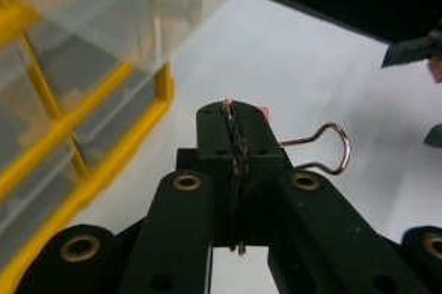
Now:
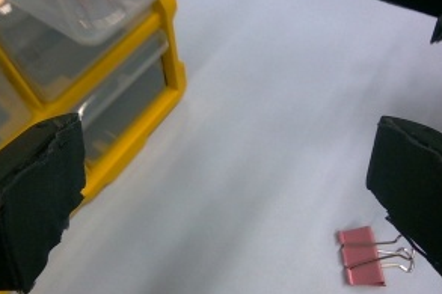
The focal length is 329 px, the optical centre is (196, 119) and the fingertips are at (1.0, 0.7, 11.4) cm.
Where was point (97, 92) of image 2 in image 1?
[104, 104]
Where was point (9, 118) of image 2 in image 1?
[29, 128]
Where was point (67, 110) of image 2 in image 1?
[80, 120]
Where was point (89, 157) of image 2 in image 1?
[89, 164]
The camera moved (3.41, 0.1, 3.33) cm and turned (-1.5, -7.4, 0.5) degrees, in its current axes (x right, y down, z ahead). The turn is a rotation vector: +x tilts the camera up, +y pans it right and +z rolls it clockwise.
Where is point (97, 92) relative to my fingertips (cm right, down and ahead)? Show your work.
Same point in image 1: (104, 104)
Lens distortion: small
Without the rotation = (104, 104) rotated by (1.5, 7.4, -0.5) degrees = (148, 96)
Shift in x = 148 - 97 = 51 px
Pixels from centre = 148 - 196 = -48 px
Depth = (focal length · move right - pixels from centre · move ahead) / shift = (329 · 3.41 - (-48) · 3.33) / 51 = (1121.89 - (-159.84)) / 51 = 1281.73 / 51 = 25.1 cm
Right of the camera = (x - centre x) · depth / focal length = (97 - 196) · 25.1 / 329 = -7.6 cm
Down from the camera = (y - centre y) · depth / focal length = (92 - 119) · 25.1 / 329 = -2.1 cm
From the fingertips = (right, down, depth) - fingertips = (-7.6, -2.1, 25.1) - (1.0, 0.7, 11.4) = (-8.6, -2.8, 13.7) cm
Between the fingers? no
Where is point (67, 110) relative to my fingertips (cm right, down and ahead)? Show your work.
Same point in image 1: (80, 120)
Lens distortion: small
Without the rotation = (80, 120) rotated by (1.5, 7.4, -0.5) degrees = (126, 112)
Shift in x = 126 - 67 = 59 px
Pixels from centre = 126 - 196 = -70 px
Depth = (focal length · move right - pixels from centre · move ahead) / shift = (329 · 3.41 - (-70) · 3.33) / 59 = (1121.89 - (-233.1)) / 59 = 1354.99 / 59 = 23.0 cm
Right of the camera = (x - centre x) · depth / focal length = (67 - 196) · 23.0 / 329 = -9.0 cm
Down from the camera = (y - centre y) · depth / focal length = (110 - 119) · 23.0 / 329 = -0.6 cm
From the fingertips = (right, down, depth) - fingertips = (-9.0, -0.6, 23.0) - (1.0, 0.7, 11.4) = (-10.0, -1.3, 11.6) cm
Between the fingers? no
